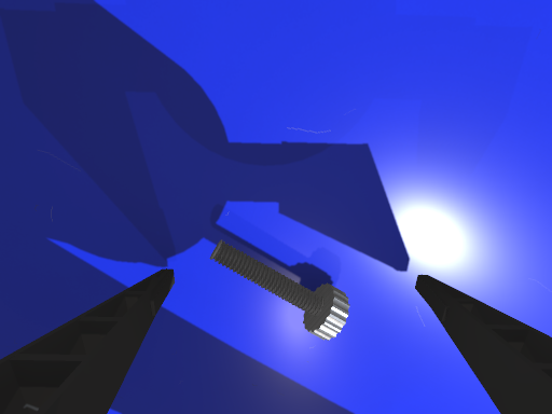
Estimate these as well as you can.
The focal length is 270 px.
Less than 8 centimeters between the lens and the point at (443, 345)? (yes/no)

no

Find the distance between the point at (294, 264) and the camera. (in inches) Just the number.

4

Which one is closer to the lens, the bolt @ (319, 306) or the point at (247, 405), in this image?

bolt @ (319, 306)

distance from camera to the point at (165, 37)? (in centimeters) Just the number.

8

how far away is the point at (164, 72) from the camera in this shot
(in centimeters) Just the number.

8

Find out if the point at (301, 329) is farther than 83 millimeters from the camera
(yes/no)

yes

